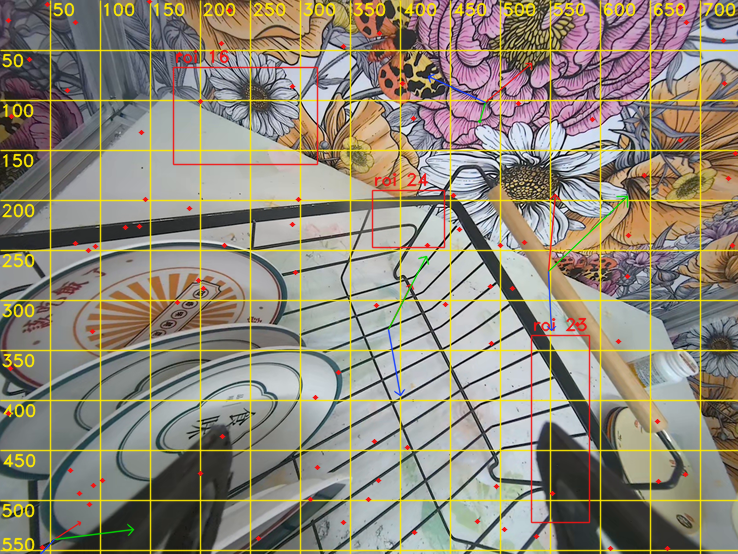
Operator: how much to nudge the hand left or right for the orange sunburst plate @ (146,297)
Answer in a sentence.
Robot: I'd say 6.7 in left.
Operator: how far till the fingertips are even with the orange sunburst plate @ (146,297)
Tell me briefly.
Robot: 5.2 in more.
